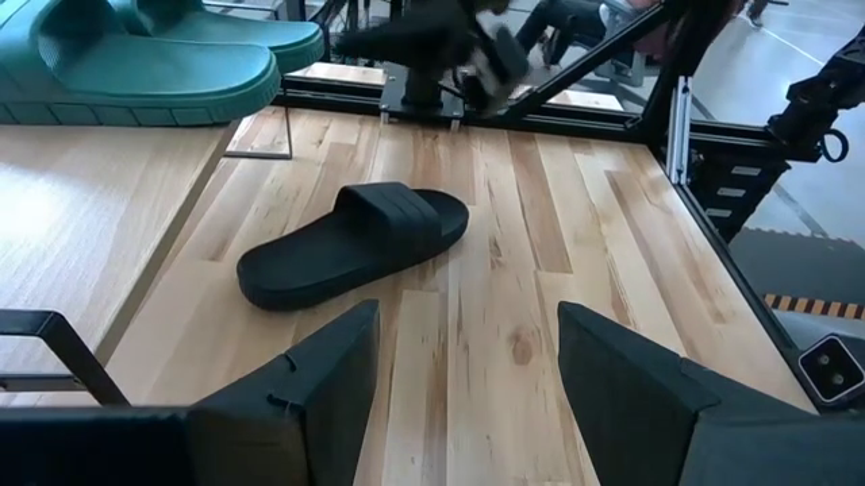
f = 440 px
Putting the textured black strap at (388, 208) into the spot the teal slide at (166, 19) currently occupies means moving it which way in the image, left or right?
Left

Dragging the mouse pointer from the textured black strap at (388, 208) to the teal slide at (166, 19) in this image, which way would it move, left or right?
Left

Treating the image as a 2D array with row 0 at the bottom, is the textured black strap at (388, 208) in a higher-numbered row than the teal slide at (166, 19)?
No

